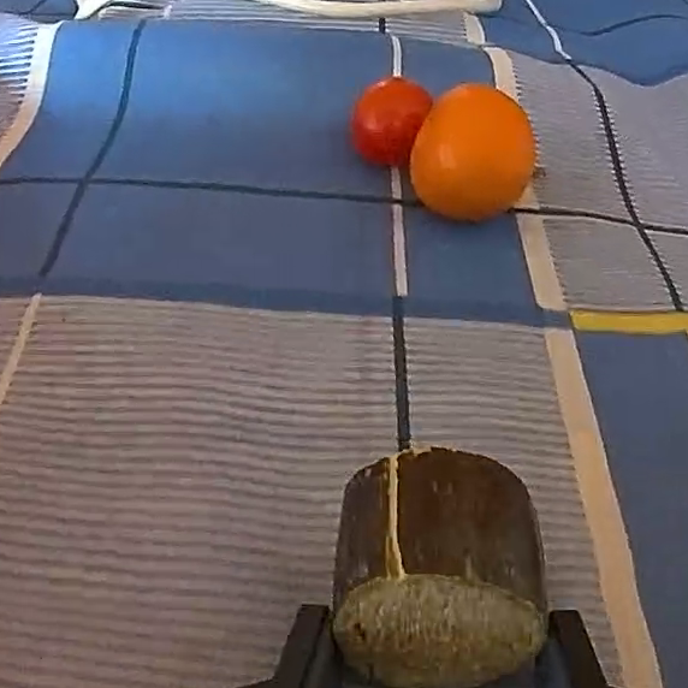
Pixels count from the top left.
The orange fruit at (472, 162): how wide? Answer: 3.3 centimetres.
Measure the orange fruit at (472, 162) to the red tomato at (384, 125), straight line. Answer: 3.8 centimetres.
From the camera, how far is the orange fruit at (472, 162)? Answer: 18.8 centimetres.
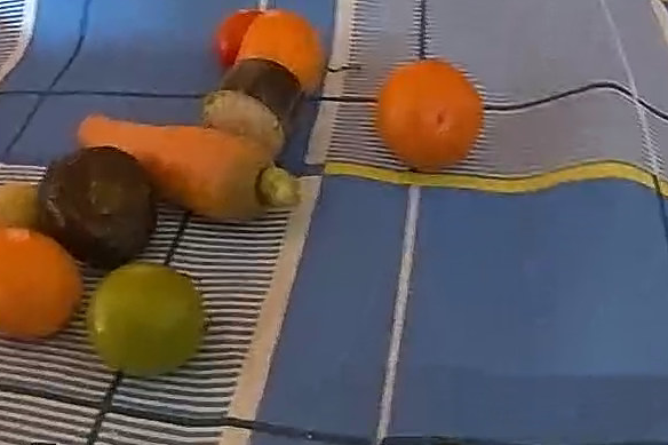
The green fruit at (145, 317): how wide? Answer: 3.3 centimetres.
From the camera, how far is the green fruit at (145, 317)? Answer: 18.9 centimetres.
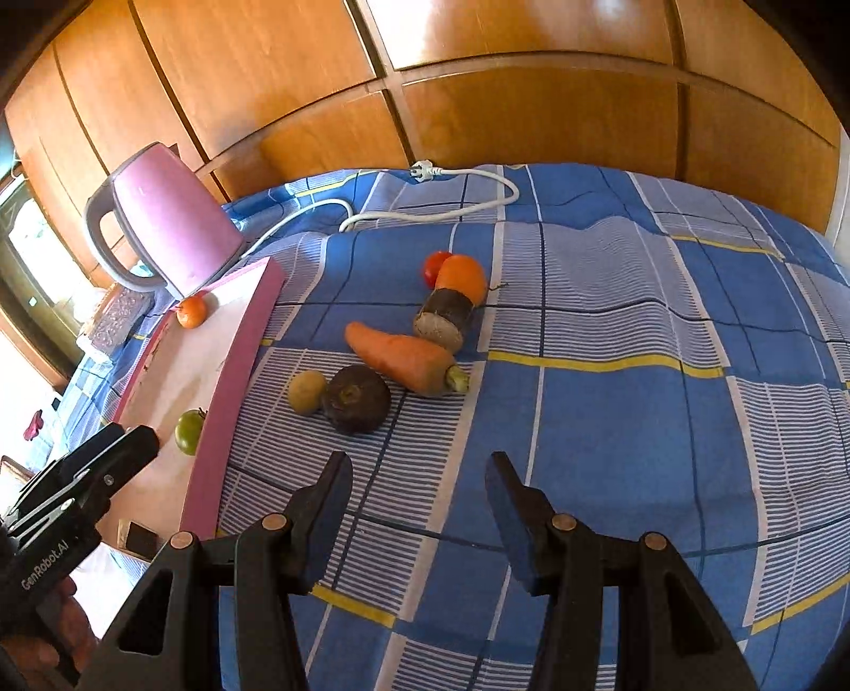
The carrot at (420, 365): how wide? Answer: 2.7 centimetres.
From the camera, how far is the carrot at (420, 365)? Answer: 17.4 centimetres.
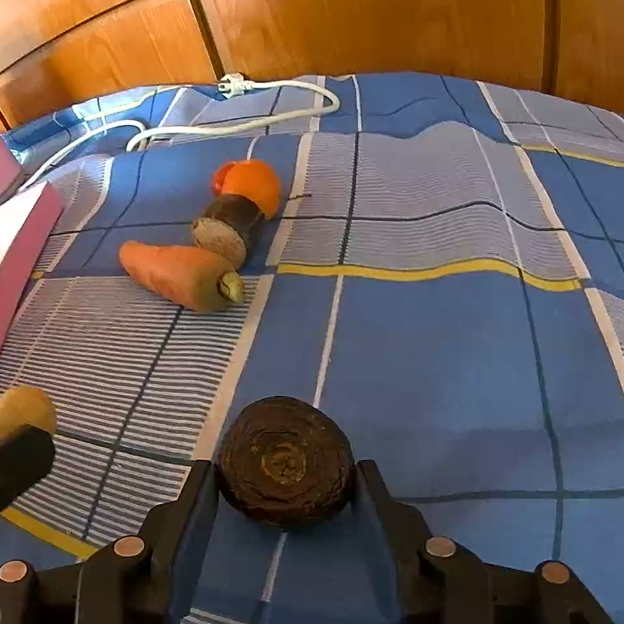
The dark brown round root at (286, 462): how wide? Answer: 3.9 centimetres.
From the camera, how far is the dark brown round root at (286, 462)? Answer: 10.9 centimetres.
